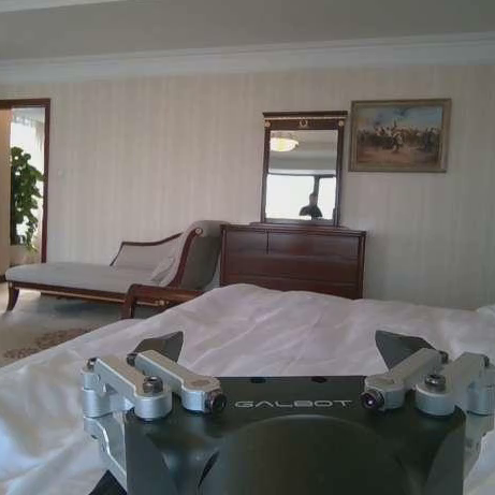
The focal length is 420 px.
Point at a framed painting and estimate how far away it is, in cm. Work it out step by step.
Position in the image: (402, 134)
Endpoints: (351, 135), (448, 135)
Apparent size = 448 - 351 = 97 px
Physical size ~ 77.6 cm
Distance = focal length * physical size / apparent size = 420 * 77.6 / 97 = 336.0 cm
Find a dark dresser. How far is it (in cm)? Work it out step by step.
Position in the image: (321, 259)
Endpoints: (222, 250), (363, 264)
Apparent size = sqrt((363 - 222)**2 + (264 - 250)**2) = 142 px
Physical size ~ 112.2 cm
Distance = focal length * physical size / apparent size = 420 * 112.2 / 142 = 331.9 cm
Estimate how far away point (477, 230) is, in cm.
342.7
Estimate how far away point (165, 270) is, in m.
3.398
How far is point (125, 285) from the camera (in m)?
3.436
